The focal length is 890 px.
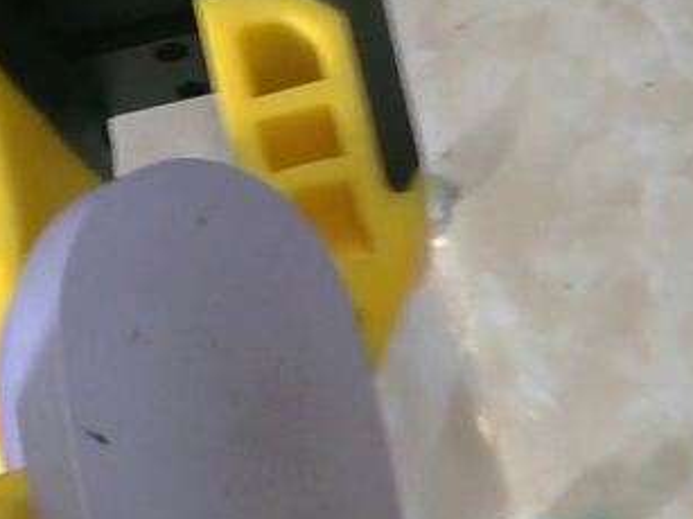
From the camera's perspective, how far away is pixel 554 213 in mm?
320

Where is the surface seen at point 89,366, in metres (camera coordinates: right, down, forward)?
(-0.023, 0.009, 0.080)

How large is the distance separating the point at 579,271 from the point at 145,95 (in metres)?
0.184

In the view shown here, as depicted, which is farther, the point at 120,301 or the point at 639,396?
the point at 639,396

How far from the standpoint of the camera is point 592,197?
319 millimetres

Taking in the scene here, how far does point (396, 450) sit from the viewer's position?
0.299 m

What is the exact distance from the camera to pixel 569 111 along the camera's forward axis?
0.334 metres

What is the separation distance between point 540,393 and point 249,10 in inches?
8.28

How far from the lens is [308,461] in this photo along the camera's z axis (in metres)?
0.093

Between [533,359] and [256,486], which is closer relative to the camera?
[256,486]

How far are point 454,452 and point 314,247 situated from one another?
8.22 inches

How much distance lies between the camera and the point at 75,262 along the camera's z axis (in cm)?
8.3

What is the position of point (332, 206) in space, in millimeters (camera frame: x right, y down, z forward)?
(-2, -7, 122)

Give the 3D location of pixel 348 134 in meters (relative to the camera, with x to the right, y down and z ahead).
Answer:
(0.000, -0.017, 0.119)

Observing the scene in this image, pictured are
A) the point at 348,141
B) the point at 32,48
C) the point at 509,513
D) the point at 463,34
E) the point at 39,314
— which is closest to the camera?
the point at 39,314

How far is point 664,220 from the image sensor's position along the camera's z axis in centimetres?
31.1

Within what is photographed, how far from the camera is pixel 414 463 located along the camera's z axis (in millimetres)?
297

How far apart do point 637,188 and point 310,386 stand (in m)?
0.251

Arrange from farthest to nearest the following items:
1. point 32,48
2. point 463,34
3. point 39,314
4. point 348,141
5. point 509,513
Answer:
point 463,34
point 509,513
point 32,48
point 348,141
point 39,314

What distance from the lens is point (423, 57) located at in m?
0.355

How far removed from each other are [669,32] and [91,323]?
0.313 metres

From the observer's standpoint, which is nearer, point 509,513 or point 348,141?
point 348,141
